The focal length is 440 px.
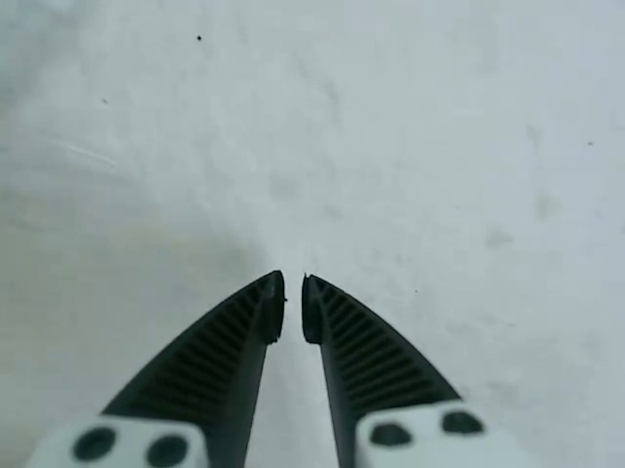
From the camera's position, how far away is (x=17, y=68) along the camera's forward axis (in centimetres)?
14.4

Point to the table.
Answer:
[410,117]
